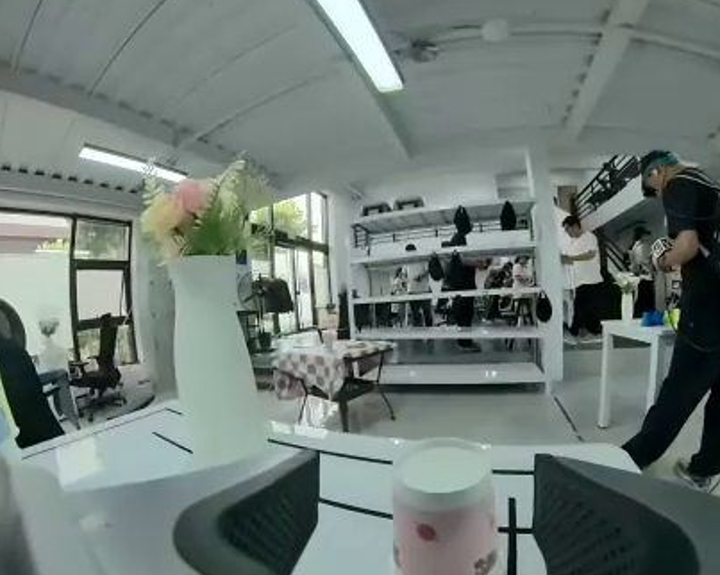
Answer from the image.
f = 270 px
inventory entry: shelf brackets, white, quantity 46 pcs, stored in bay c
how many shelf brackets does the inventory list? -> it lists 46 pcs.
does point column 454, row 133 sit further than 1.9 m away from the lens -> Yes
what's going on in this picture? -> a gripper is reaching toward a pink cup on a white table, with a vase of flowers nearby and people and shelves in the bright room behind.
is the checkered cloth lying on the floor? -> no, it's draped over a table.
